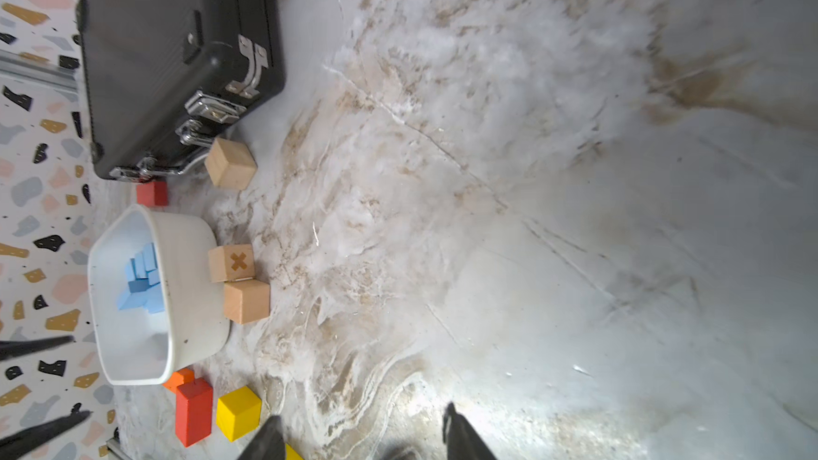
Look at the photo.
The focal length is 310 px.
The answer for where the white bin at <191, 295> is vertically in the image relative to the yellow cube at <238, 412> is up.
For the white bin at <191, 295> to be centred across the width of the image, it must move to the right.
The sideways direction that takes the gripper away from the yellow cube at <238, 412> is right.
